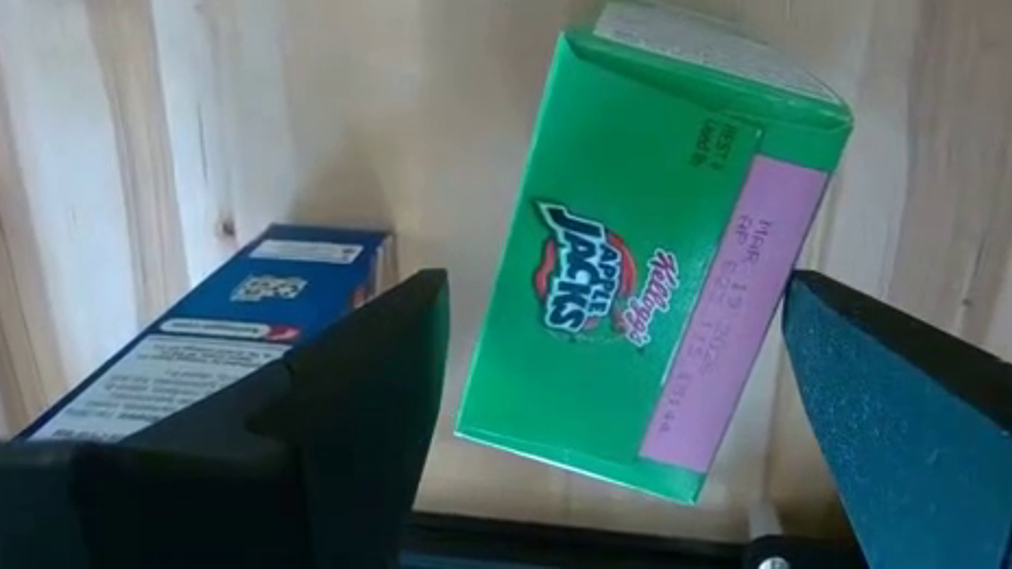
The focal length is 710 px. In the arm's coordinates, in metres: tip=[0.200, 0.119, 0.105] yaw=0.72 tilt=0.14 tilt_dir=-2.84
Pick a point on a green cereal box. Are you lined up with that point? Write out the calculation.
Green cereal box: at (651, 251)
Going straight down, the gripper lands at: (629, 300)
Error right in the picture ≈ 0.003 m
Error up in the picture ≈ 0.008 m
Picture right, in the arm's axes = (cos(yaw), sin(yaw)) = (cos(0.72), sin(0.72)) = (0.752, 0.659)
Picture up, in the arm's axes = (-sin(yaw), cos(yaw)) = (-0.659, 0.752)
Move = error right × picture right + error up × picture up = 0.003 × (0.752, 0.659) + 0.008 × (-0.659, 0.752) = (-0.003, 0.008) m
Target = tip + move = (0.200, 0.119) + (-0.003, 0.008) = (0.197, 0.127) m
Distance to move = √((-0.003)² + 0.008²) = 0.009 m
Lined up (within 0.02 m)? 0.009 < 0.02, so yes
